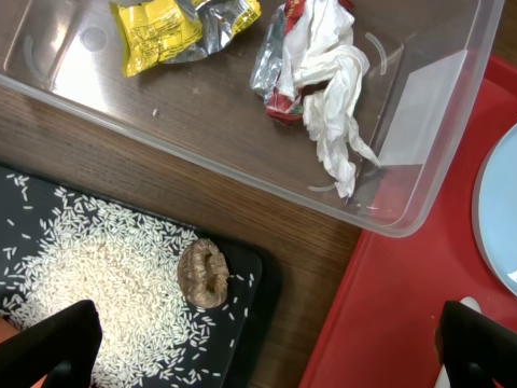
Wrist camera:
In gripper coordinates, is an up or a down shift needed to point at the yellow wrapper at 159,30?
up

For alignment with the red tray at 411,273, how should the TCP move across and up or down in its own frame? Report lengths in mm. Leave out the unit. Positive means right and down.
124, 125

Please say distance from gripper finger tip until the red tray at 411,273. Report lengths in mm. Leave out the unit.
248

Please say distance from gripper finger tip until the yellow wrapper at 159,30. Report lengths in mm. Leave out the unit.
233

